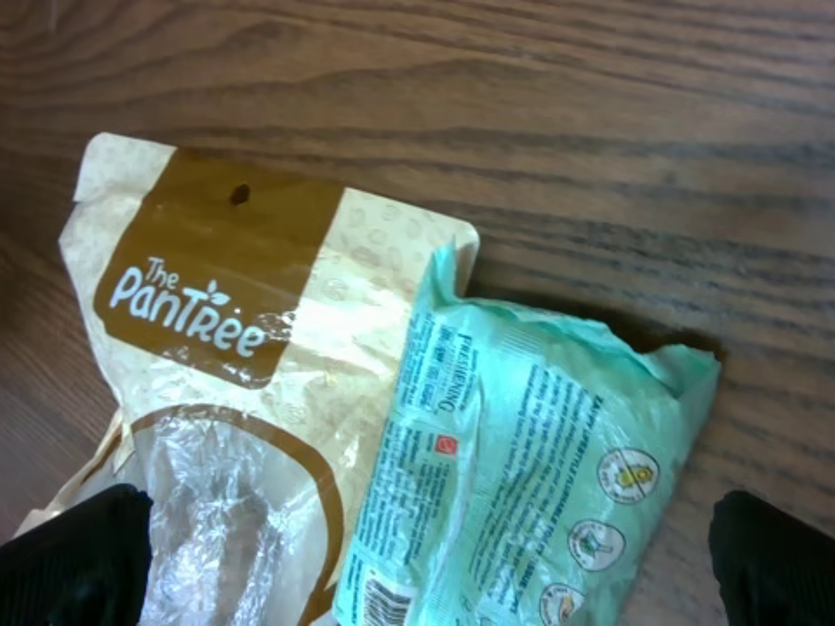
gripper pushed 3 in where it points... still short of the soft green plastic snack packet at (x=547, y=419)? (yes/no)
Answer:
no
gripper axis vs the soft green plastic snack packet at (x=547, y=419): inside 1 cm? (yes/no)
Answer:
no
